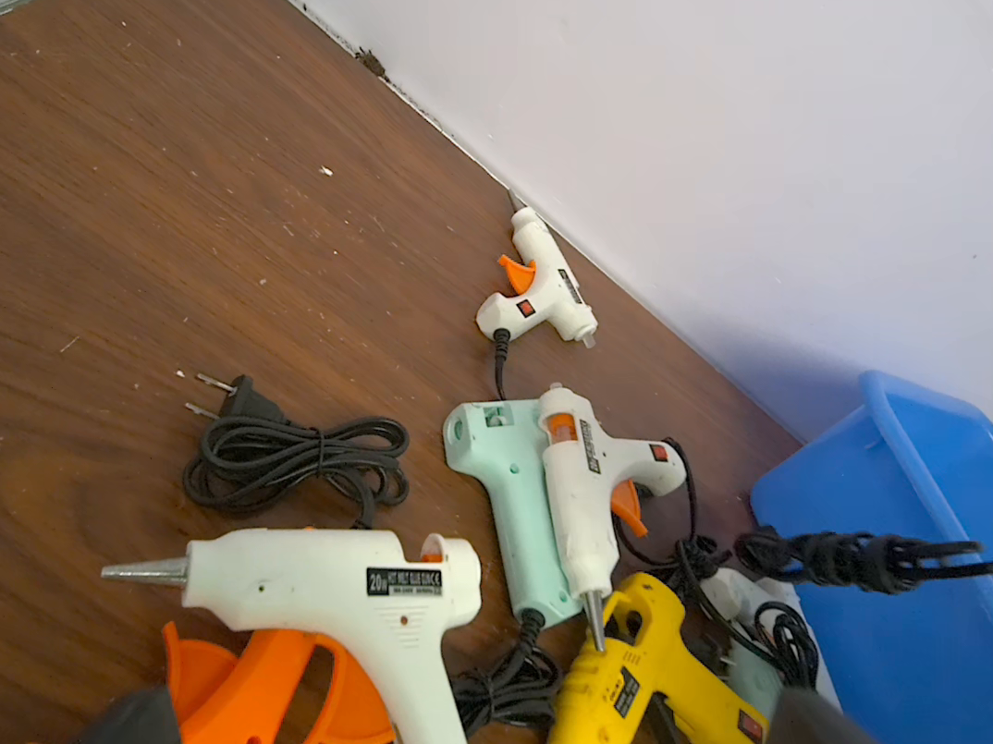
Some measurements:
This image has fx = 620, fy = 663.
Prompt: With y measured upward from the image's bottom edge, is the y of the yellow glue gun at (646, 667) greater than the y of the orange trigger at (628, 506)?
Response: No

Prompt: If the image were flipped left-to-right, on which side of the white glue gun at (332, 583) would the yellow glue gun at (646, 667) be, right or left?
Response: Left

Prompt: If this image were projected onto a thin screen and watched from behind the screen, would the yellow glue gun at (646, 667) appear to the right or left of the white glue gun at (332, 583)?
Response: Left

